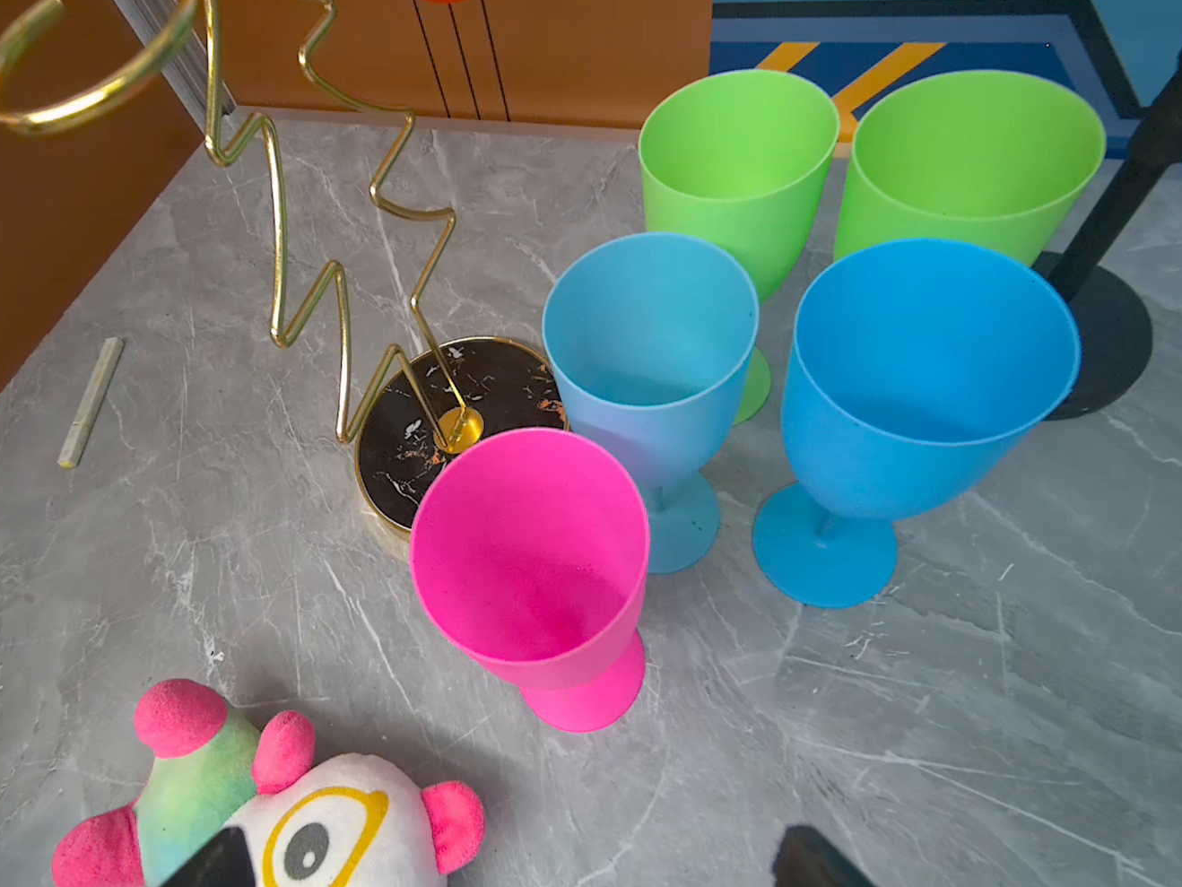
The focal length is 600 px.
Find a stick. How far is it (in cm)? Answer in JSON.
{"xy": [91, 400], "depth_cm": 54.4}
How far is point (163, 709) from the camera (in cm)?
30.8
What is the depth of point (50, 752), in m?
0.41
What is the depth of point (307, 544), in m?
0.43
